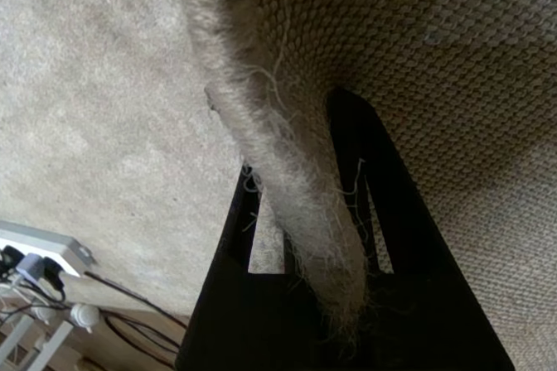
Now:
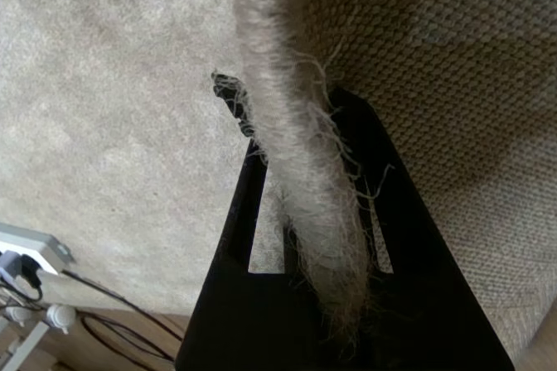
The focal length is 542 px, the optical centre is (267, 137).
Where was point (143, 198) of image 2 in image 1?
[163, 203]
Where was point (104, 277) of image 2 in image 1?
[125, 279]
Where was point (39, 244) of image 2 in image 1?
[60, 247]
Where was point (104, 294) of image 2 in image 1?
[127, 295]
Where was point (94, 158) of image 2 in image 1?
[113, 164]
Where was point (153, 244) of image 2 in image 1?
[174, 248]
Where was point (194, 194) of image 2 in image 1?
[214, 199]
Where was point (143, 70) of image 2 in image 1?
[160, 77]
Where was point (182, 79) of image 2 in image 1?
[200, 86]
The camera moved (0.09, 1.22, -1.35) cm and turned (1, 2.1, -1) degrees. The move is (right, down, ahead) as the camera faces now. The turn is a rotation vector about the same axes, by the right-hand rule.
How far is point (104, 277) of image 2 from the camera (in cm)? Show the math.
Match in image 1: (125, 279)
Lens distortion: small
Without the rotation = (125, 279) rotated by (-1, -2.1, 1) degrees = (100, 288)
Disparity in y = 288 − 277 = 11 px
Pixels from centre = 288 − 137 = 151 px
Depth = (focal length × move down − pixels from centre × move ahead) ÷ disparity = (542 × 1.22 − 151 × (-1.35)) ÷ 11 = (661.24 − (-203.85)) ÷ 11 = 865.09 ÷ 11 = 78.6 cm
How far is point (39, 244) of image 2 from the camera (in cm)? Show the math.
Match in image 1: (60, 247)
Lens distortion: small
Without the rotation = (60, 247) rotated by (-1, -2.1, 1) degrees = (34, 255)
Disparity in y = 255 − 244 = 11 px
Pixels from centre = 255 − 137 = 118 px
Depth = (focal length × move down − pixels from centre × move ahead) ÷ disparity = (542 × 1.22 − 118 × (-1.35)) ÷ 11 = (661.24 − (-159.3)) ÷ 11 = 820.54 ÷ 11 = 74.6 cm
